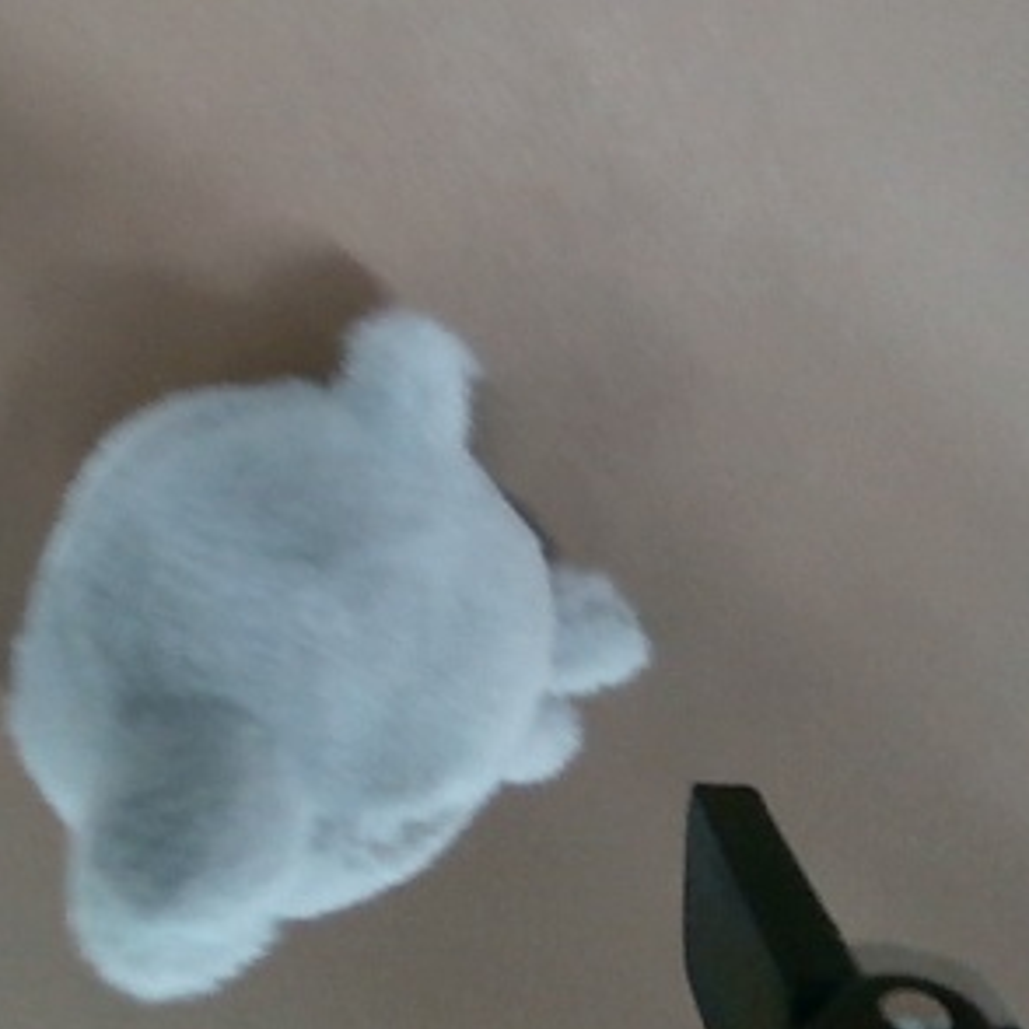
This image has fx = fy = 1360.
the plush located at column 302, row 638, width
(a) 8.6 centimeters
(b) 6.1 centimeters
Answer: (a) 8.6 centimeters
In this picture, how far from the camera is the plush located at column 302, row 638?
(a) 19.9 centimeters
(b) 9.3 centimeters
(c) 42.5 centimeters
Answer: (a) 19.9 centimeters
